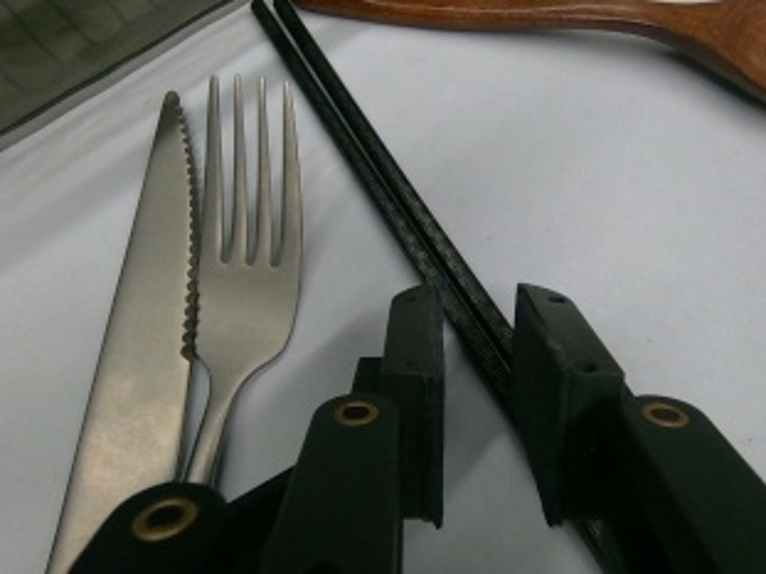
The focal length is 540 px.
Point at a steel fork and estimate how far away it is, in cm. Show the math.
Location: (247, 272)
Endpoints: (197, 279), (298, 285)
Apparent span = sqrt((298 - 197)^2 + (285 - 279)^2) = 101 px
Physical span: about 2.4 cm
Distance from the camera = focal length * physical span / apparent span = 540 * 2.4 / 101 = 12.8 cm
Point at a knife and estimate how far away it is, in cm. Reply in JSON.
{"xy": [129, 449], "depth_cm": 11.2}
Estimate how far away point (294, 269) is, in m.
0.130
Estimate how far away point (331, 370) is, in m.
0.125
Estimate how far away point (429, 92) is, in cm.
15.0
